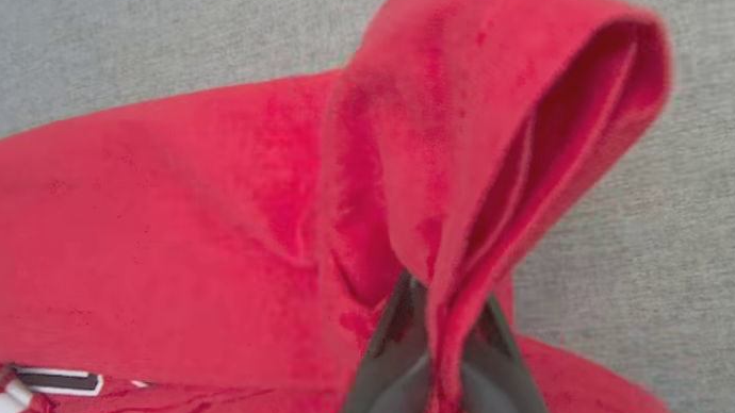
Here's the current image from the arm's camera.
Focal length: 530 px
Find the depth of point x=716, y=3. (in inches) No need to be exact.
5 in
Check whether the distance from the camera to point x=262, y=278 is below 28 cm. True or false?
true
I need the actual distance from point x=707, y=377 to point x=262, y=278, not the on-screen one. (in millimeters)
130 mm
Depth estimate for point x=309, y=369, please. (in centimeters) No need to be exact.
16 cm
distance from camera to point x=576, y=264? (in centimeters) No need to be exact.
14 cm
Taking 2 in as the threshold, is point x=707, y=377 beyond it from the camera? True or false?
true
